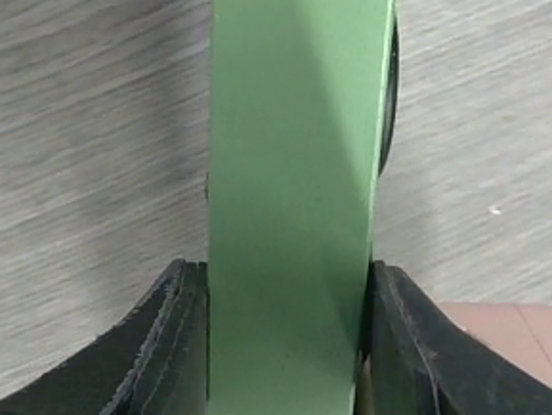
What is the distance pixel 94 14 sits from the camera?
0.20m

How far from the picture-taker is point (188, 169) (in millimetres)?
219

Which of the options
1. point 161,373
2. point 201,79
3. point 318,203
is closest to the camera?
point 161,373

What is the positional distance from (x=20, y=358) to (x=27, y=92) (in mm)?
81

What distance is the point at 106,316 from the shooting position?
0.754ft

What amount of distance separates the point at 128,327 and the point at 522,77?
0.568 feet

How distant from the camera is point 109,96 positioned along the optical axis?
0.21 metres

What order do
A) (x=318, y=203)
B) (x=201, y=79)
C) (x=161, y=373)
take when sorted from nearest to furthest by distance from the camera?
(x=161, y=373) → (x=318, y=203) → (x=201, y=79)

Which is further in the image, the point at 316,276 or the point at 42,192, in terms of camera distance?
the point at 42,192

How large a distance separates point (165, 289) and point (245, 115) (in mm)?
31

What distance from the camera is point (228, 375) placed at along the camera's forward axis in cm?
13.7

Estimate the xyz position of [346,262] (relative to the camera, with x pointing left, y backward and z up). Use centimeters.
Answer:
(-1.2, -12.9, -0.9)

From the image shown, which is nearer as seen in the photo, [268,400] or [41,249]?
[268,400]

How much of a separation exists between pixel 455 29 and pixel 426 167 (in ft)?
0.14

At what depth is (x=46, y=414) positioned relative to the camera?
0.07 meters

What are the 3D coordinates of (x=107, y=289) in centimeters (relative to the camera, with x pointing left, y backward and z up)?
(5.0, -22.7, -2.4)

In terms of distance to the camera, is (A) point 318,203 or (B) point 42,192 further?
(B) point 42,192

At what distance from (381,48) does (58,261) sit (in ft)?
0.45

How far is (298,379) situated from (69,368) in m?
0.06

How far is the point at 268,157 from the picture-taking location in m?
0.12

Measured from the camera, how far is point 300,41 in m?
0.12

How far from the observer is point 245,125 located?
12.0cm

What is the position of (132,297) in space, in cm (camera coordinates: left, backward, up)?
(4.3, -23.0, -2.7)
